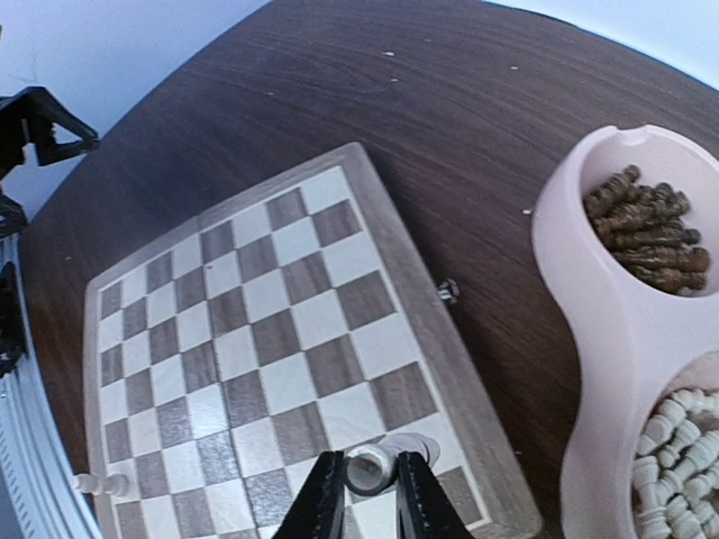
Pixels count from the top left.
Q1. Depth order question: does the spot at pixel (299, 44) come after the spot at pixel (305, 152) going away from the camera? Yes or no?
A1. yes

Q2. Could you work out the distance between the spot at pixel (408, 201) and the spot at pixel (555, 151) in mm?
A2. roughly 128 millimetres

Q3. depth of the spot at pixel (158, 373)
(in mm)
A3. roughly 233 millimetres

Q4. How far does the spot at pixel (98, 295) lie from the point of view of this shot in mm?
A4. roughly 286 millimetres

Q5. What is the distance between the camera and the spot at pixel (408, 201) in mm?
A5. roughly 279 millimetres

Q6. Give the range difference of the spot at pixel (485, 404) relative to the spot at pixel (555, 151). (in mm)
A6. roughly -90 millimetres

